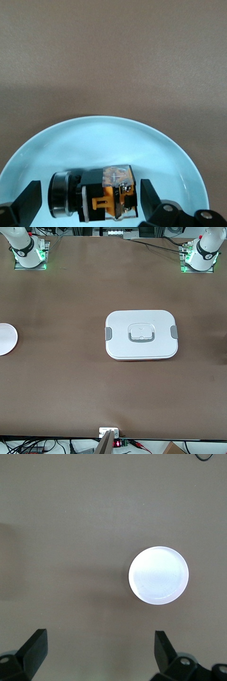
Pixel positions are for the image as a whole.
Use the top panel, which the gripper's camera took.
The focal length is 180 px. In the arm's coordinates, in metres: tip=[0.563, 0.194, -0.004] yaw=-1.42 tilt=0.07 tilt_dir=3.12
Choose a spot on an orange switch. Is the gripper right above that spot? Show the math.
Orange switch: pixel (106, 193)
Where the gripper would land: (91, 184)
Offset right in the image ~ 0.014 m
Offset up in the image ~ 0.010 m, after correcting for the viewing angle (in raw pixels, the point is below the landing spot)
Image right, in the arm's axes = (cos(yaw), sin(yaw)) = (cos(-1.42), sin(-1.42)) = (0.150, -0.989)
Image up, in the arm's axes = (-sin(yaw), cos(yaw)) = (0.989, 0.150)
Move = offset right * image right + offset up * image up = 0.014 * (0.150, -0.989) + 0.010 * (0.989, 0.150) = (0.012, -0.012) m
Goal = tip + move = (0.563, 0.194) + (0.012, -0.012) = (0.575, 0.182) m
Length of the move = sqrt(0.012**2 + (-0.012)**2) = 0.017 m
Lined up (within 0.02 m)? 0.017 < 0.02, so yes
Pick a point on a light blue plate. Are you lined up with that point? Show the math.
Light blue plate: pixel (106, 139)
Where the gripper would land: (91, 184)
Offset right in the image ~ 0.014 m
Offset up in the image ~ 0.040 m
Image right, in the arm's axes = (cos(yaw), sin(yaw)) = (cos(-1.42), sin(-1.42)) = (0.150, -0.989)
Image up, in the arm's axes = (-sin(yaw), cos(yaw)) = (0.989, 0.150)
Move = offset right * image right + offset up * image up = 0.014 * (0.150, -0.989) + 0.040 * (0.989, 0.150) = (0.042, -0.008) m
Goal = tip + move = (0.563, 0.194) + (0.042, -0.008) = (0.605, 0.186) m
Length of the move = sqrt(0.042**2 + (-0.008)**2) = 0.043 m
Lined up (within 0.02 m)? 0.043 >= 0.02, so no
